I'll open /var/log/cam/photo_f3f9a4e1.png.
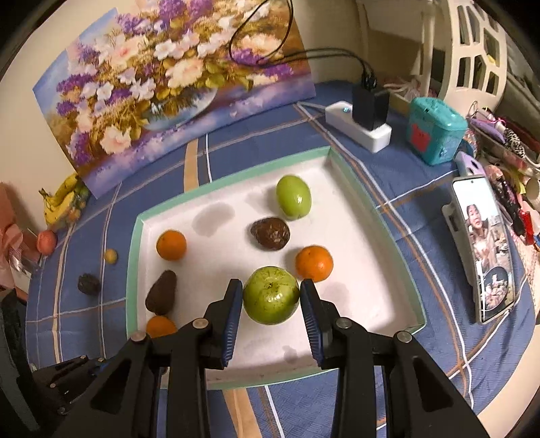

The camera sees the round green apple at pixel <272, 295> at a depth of 0.108 metres.
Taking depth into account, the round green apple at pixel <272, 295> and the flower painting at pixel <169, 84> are 0.406 metres apart.
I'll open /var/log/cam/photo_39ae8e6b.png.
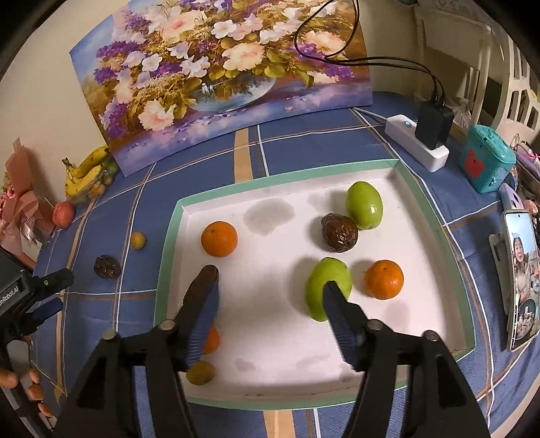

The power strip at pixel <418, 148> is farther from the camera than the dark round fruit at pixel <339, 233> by 0.050 metres.
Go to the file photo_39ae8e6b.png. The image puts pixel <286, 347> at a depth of 0.159 metres.
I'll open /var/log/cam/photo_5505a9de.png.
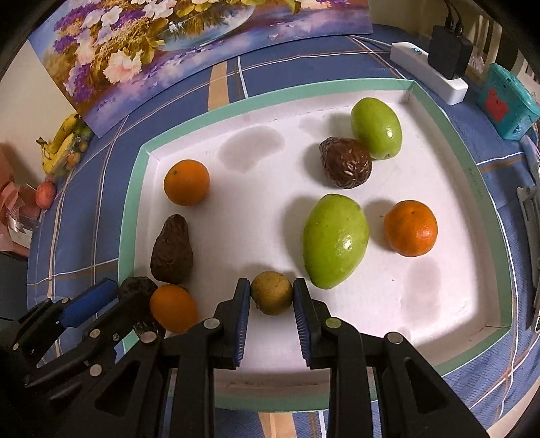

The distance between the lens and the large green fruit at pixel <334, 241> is 0.098 metres.
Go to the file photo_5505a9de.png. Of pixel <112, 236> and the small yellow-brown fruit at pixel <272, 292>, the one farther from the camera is pixel <112, 236>.
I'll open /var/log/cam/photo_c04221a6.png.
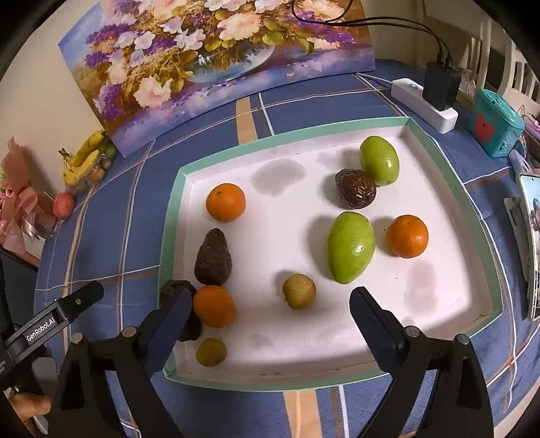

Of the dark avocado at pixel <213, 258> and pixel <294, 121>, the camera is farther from pixel <294, 121>.
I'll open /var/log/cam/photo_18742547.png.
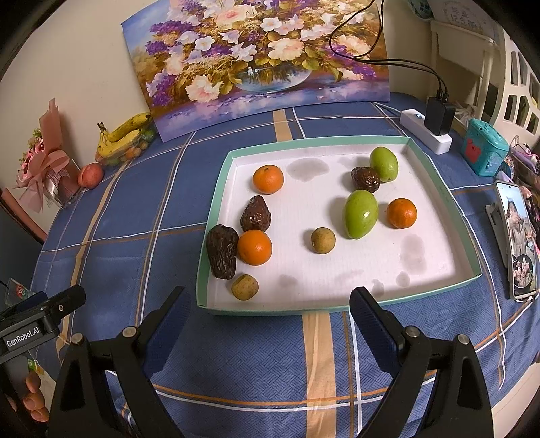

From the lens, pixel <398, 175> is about 0.241 metres away.
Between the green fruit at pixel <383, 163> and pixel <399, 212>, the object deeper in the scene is the green fruit at pixel <383, 163>.
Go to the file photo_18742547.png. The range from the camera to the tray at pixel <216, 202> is 0.247 metres.
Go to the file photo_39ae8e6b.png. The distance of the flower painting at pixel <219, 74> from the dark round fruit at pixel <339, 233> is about 0.337 metres.
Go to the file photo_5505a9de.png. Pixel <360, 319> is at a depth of 0.112 metres.
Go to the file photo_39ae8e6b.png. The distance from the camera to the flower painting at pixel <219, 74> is 0.285 metres.
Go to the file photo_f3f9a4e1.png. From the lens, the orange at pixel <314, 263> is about 0.171 metres away.
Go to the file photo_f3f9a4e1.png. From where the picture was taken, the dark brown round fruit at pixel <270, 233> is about 0.201 metres away.
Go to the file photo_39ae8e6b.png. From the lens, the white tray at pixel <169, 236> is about 0.222 metres away.
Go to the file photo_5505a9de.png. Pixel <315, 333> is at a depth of 0.072 metres.
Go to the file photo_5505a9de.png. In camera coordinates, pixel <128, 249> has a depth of 0.149 metres.
